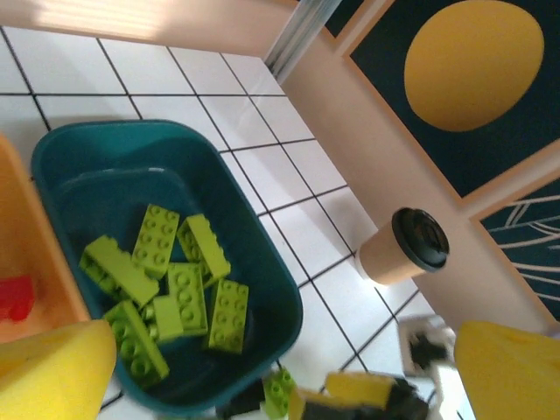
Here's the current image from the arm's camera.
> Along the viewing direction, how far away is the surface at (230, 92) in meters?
0.537
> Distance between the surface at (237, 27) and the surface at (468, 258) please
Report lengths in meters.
0.530
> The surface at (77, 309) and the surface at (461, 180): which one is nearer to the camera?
surface at (77, 309)
